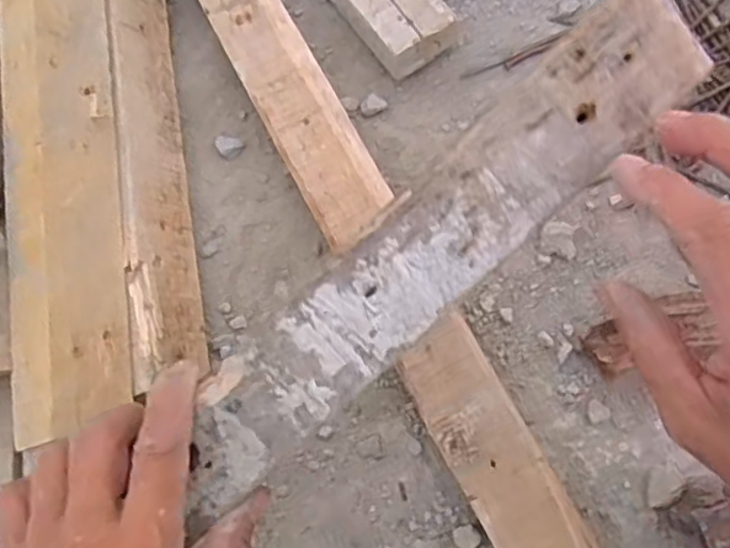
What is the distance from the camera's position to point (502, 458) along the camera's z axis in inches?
17.54

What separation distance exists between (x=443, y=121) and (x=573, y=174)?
0.855 feet

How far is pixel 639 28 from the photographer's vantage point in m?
0.286

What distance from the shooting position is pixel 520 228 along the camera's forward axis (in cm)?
31.0

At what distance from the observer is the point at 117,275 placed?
0.475 m

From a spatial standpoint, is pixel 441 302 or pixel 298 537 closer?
pixel 441 302

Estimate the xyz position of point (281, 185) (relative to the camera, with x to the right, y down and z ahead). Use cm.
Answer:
(-6.2, -6.7, 55.1)

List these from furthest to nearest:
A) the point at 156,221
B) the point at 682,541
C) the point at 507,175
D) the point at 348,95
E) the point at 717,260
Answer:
the point at 348,95
the point at 156,221
the point at 682,541
the point at 507,175
the point at 717,260

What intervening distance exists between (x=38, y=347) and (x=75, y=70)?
0.598 ft

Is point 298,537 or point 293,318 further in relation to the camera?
point 298,537

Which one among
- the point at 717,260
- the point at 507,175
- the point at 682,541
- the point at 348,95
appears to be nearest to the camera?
the point at 717,260

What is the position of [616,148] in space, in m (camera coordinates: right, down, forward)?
(0.108, -0.054, 0.298)

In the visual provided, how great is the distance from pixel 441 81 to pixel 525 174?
0.274 m

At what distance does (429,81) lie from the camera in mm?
557

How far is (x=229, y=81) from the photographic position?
575 mm

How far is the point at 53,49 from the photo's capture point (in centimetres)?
47.4

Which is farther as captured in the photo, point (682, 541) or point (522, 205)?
point (682, 541)

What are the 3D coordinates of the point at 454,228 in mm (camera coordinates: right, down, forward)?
(40, -20, 312)

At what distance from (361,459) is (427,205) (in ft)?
0.779

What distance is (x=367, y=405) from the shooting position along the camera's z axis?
498 millimetres

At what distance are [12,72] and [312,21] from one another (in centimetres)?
22.3

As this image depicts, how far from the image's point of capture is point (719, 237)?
0.225 metres

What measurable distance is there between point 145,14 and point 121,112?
0.305 ft
